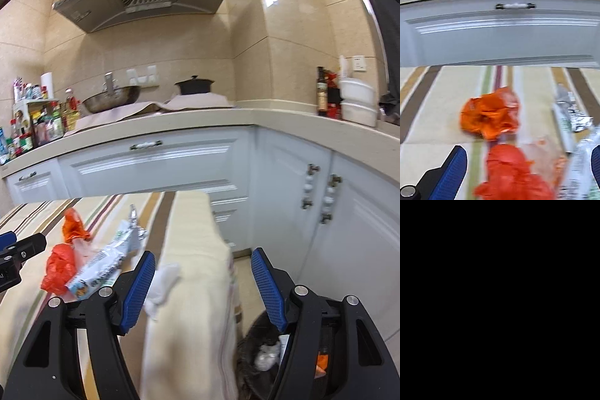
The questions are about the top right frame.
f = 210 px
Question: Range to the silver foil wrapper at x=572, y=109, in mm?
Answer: I'd say 288 mm.

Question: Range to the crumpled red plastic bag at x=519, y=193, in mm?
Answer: I'd say 154 mm.

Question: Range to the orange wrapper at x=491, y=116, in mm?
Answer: I'd say 228 mm.

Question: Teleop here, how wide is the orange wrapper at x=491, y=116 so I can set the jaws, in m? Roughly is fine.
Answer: Approximately 0.05 m.

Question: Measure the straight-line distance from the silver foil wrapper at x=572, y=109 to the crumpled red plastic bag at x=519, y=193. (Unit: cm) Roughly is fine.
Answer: approx 16 cm

